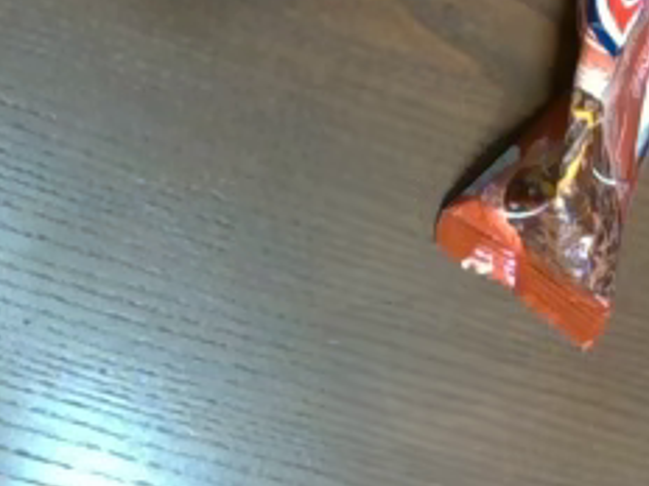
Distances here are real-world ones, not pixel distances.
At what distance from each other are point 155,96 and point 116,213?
33 mm

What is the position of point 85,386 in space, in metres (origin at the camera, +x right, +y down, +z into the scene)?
(-0.066, 0.039, 0.256)

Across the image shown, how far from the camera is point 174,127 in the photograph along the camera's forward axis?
0.781ft

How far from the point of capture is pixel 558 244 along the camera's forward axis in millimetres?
233

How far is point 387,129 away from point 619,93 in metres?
0.06

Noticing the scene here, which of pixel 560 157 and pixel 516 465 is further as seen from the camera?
pixel 516 465

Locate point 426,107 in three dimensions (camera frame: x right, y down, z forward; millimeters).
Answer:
(28, -38, 248)

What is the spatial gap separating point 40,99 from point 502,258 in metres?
0.13

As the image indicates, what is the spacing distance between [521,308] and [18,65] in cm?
15.7

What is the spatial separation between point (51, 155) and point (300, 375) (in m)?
0.09

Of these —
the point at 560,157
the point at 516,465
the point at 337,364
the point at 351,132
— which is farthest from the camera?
the point at 516,465

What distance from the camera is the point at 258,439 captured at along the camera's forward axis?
270 millimetres

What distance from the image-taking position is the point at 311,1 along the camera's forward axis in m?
0.23

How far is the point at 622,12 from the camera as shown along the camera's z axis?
0.698ft

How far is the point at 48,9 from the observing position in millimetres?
224

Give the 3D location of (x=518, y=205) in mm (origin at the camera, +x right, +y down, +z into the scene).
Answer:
(50, -10, 235)

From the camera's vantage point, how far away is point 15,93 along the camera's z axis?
0.750 feet

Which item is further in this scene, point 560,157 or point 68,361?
point 68,361

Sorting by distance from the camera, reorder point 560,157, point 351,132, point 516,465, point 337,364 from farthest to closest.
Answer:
point 516,465 → point 337,364 → point 351,132 → point 560,157

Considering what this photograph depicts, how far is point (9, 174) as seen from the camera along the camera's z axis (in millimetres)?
235

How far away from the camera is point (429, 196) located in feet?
0.84

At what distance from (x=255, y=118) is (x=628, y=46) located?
3.80 inches

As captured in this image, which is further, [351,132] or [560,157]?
[351,132]
